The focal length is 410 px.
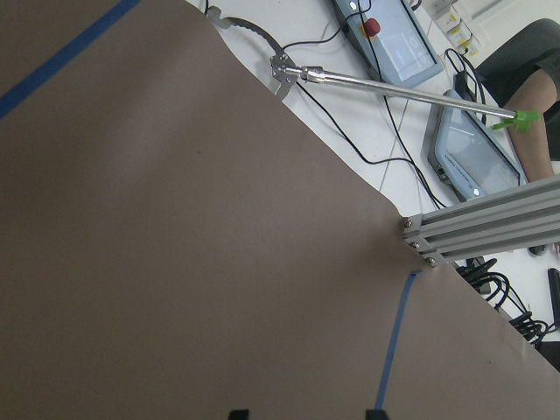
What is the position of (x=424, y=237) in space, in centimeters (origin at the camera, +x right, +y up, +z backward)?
(16.5, -2.9, -46.5)

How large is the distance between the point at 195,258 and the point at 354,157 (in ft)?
1.297

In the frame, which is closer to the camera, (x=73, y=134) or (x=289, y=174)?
(x=73, y=134)

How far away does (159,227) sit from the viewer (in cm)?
30.5

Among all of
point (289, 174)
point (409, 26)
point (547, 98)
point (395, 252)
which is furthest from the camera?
point (547, 98)

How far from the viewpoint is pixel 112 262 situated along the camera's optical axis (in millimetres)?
278

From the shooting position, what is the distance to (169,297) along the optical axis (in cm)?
29.6

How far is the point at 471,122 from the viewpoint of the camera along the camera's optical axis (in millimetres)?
885

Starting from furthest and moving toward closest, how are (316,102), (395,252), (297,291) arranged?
(316,102) → (395,252) → (297,291)

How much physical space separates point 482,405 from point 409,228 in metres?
0.239

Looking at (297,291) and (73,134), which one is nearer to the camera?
(73,134)

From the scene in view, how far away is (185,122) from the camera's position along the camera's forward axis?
34.4 centimetres

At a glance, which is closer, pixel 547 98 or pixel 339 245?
pixel 339 245

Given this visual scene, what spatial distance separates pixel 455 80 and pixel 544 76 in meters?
0.308

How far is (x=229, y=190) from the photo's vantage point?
0.353 metres

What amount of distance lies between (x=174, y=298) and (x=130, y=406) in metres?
0.074

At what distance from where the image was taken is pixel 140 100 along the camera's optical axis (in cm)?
32.4

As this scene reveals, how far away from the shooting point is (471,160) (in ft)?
2.742

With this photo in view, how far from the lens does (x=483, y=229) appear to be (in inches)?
16.44

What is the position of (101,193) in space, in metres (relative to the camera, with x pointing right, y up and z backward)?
(-0.126, 0.013, -0.286)

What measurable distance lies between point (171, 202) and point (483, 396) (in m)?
0.449

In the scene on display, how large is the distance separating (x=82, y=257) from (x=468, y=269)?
0.598 meters

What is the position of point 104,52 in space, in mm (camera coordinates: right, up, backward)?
(-137, 124, -316)
